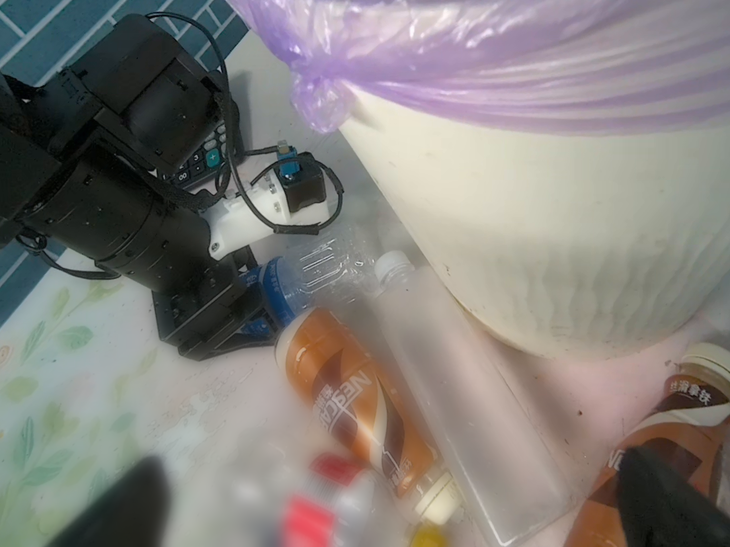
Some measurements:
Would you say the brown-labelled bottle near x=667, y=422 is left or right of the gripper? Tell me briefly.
I'm going with right.
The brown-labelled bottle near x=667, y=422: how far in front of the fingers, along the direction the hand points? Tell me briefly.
Approximately 12.1 cm.
